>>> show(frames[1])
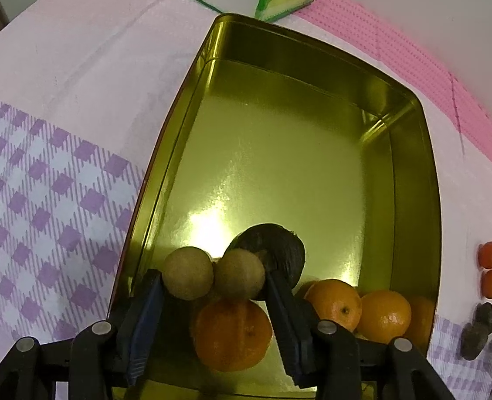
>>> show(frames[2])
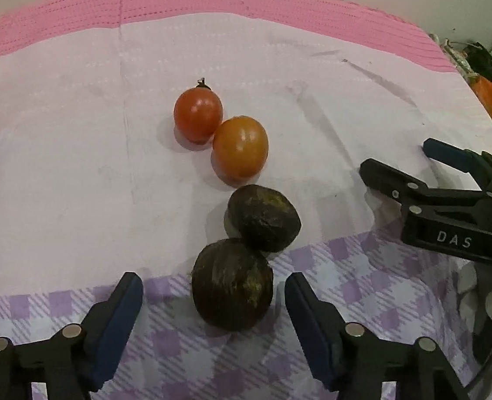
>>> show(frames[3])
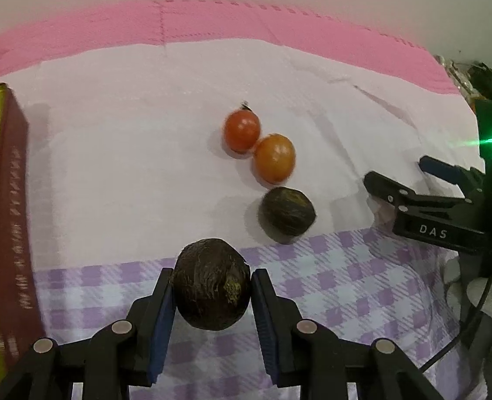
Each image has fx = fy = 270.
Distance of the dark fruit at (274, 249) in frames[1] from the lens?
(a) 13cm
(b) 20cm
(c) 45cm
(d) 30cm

(a) 13cm

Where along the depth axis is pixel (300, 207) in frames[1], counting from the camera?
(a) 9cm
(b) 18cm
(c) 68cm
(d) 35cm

(b) 18cm

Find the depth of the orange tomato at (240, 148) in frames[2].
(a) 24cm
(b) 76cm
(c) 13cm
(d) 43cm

(c) 13cm

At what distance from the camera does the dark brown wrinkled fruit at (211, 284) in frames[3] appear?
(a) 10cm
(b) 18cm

(a) 10cm

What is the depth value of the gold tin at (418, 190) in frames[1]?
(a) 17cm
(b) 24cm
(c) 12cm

(a) 17cm

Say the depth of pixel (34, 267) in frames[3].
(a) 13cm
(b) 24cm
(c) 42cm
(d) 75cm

(a) 13cm

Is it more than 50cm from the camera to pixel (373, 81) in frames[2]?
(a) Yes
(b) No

(b) No

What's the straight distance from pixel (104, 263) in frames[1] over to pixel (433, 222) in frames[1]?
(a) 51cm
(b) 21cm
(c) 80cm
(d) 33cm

(b) 21cm

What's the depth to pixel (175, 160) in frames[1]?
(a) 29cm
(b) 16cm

(b) 16cm

